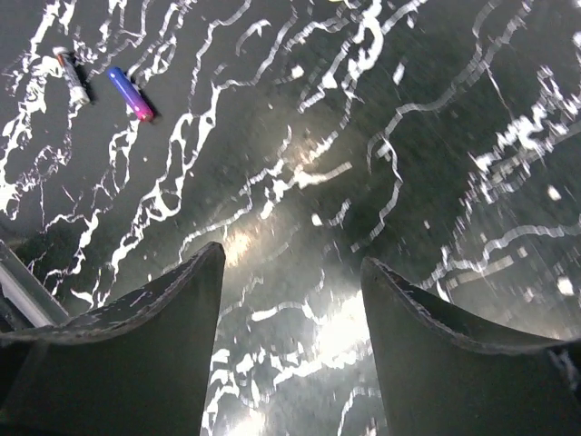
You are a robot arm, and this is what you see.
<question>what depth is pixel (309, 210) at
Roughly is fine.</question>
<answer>Approximately 9 inches.</answer>
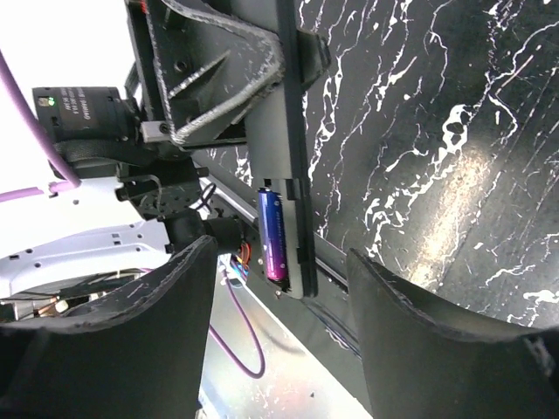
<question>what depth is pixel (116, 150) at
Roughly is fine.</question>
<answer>Approximately 10 inches.</answer>
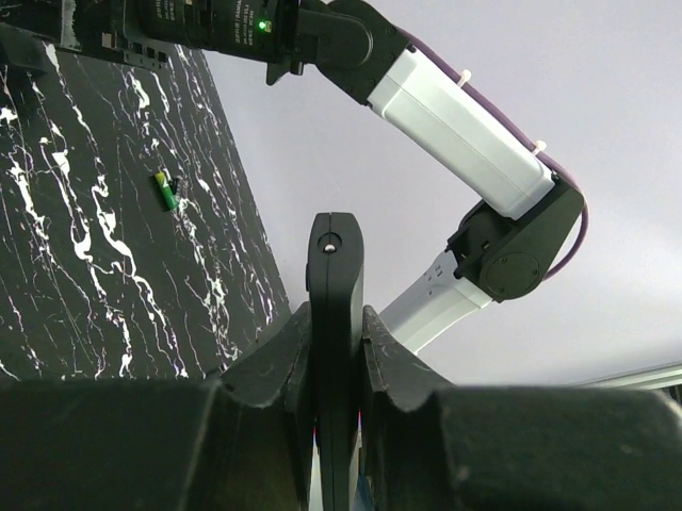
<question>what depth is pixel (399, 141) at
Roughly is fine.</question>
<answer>Approximately 31 inches.</answer>
